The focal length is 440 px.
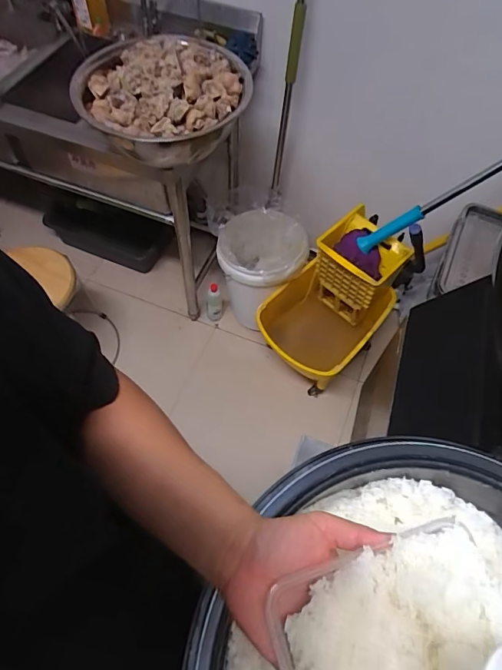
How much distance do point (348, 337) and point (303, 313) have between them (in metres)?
0.23

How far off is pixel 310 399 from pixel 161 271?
0.87m

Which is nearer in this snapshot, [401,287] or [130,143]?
[130,143]

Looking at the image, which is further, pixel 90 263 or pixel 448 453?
pixel 90 263

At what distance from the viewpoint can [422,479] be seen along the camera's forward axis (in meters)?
0.49

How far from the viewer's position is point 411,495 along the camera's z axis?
480mm

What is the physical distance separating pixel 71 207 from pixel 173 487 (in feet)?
5.84

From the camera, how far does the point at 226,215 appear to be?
1629 millimetres

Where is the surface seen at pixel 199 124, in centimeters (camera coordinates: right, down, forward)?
(-11.6, -47.0, 97.4)

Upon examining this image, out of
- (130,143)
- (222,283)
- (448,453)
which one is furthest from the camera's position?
(222,283)

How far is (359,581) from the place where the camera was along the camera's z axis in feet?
0.96

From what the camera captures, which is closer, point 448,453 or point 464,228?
point 448,453

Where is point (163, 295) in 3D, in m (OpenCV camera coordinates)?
(-0.380, -0.171, 1.885)

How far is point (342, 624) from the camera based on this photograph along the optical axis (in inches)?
10.89

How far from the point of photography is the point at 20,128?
1196 mm

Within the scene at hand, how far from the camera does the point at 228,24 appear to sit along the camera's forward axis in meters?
1.42

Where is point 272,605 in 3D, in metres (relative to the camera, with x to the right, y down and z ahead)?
(0.015, 0.193, 0.311)

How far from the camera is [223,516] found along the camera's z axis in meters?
0.35

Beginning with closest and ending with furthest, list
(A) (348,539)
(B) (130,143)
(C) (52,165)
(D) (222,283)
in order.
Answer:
(A) (348,539), (B) (130,143), (C) (52,165), (D) (222,283)

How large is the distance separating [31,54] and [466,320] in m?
1.22

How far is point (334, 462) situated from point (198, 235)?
5.658ft

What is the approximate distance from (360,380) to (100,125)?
123.2 centimetres

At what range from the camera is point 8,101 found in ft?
3.78
